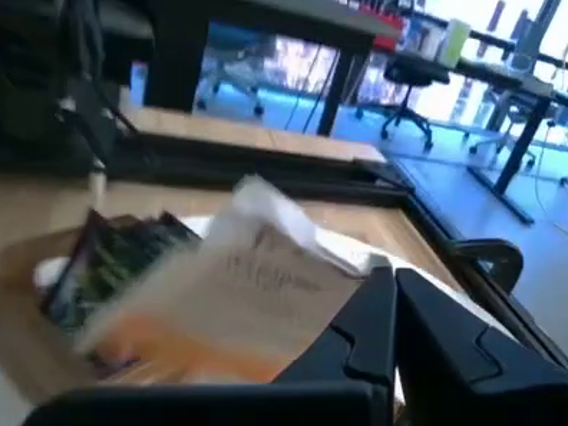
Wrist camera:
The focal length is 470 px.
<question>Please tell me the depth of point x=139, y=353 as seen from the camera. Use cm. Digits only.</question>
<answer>19.7</answer>
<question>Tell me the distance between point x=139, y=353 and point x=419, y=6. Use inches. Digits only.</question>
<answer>146.1</answer>
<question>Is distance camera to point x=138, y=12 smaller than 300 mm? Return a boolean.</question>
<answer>false</answer>
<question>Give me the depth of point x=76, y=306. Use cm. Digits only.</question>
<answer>23.4</answer>
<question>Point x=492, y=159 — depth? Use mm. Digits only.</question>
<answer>3534</answer>
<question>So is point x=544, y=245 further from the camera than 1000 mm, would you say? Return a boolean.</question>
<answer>true</answer>
